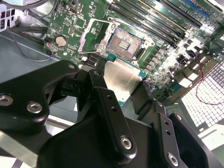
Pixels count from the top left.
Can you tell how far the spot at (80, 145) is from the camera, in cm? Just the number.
6.1

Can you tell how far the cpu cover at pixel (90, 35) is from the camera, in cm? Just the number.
26.5

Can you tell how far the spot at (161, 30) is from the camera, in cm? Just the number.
25.5

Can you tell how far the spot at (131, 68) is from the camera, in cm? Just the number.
15.1

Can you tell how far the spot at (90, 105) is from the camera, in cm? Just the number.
9.6

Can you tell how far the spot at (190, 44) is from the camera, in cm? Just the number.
26.6

